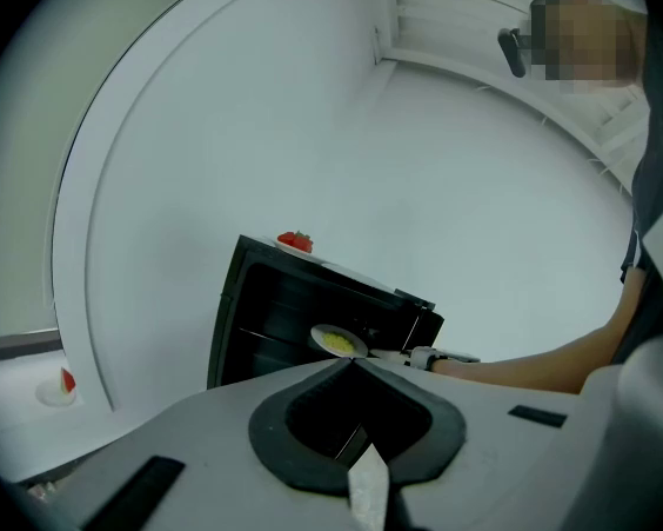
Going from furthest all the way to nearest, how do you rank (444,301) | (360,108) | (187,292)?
(360,108) → (444,301) → (187,292)

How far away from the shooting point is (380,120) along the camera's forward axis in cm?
100.3

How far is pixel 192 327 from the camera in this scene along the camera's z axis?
58.2cm

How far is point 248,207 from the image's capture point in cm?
69.9

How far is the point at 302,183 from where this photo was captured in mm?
932

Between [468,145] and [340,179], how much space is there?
916 mm

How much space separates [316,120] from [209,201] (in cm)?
72.5

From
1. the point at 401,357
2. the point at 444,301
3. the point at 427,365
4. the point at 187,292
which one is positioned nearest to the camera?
the point at 427,365

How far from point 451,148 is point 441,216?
19.83 inches

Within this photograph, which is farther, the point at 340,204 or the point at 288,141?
the point at 340,204

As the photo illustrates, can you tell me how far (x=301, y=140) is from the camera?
80.7 cm

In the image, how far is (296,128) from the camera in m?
0.753

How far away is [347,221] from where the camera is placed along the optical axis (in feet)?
3.367

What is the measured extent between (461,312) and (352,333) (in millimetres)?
794

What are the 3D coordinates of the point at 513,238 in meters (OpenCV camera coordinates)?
(1.125, -0.182, 0.781)

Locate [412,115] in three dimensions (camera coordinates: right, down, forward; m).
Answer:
(0.537, -1.061, 0.960)

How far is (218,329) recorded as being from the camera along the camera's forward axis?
0.294m

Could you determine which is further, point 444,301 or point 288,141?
point 444,301

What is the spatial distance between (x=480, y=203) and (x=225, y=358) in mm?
1357

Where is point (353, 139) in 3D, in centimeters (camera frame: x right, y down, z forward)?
(12.8, -83.6, 103.4)

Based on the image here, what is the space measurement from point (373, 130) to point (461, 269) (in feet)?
3.472

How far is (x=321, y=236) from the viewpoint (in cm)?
105.3

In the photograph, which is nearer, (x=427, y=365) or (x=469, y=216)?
(x=427, y=365)
